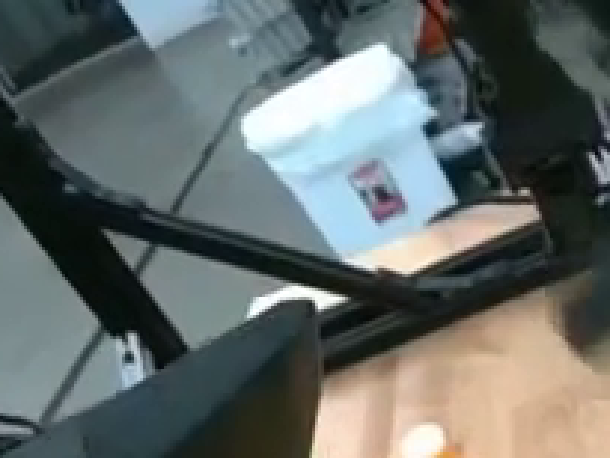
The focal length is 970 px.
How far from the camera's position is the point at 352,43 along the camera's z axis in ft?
9.462

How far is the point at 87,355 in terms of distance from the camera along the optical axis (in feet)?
11.307

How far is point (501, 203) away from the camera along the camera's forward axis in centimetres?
89.6

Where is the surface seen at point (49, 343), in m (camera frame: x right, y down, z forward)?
(-0.872, 0.398, 3.664)

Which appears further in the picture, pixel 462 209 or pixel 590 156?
pixel 462 209

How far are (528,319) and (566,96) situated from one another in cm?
17.5

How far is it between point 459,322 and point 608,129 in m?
0.198

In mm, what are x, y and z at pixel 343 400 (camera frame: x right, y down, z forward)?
(34, 135, 780)

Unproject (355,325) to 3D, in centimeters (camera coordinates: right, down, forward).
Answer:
(4.7, 8.2, 83.6)

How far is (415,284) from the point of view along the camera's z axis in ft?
2.558

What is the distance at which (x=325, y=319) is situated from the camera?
861 millimetres

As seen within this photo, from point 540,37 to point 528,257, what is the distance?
0.198 m

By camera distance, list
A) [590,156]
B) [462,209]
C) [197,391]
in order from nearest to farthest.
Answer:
[197,391], [590,156], [462,209]

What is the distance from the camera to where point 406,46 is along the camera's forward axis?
2858 millimetres

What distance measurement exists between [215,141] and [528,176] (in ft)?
13.487

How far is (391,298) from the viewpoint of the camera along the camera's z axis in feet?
2.559

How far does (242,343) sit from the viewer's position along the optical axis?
3.75 inches

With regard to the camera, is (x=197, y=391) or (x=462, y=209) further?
(x=462, y=209)

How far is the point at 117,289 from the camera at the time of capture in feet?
2.655

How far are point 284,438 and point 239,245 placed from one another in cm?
68.2

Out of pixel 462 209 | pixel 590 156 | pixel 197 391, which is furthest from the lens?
pixel 462 209

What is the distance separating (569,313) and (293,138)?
2253 mm
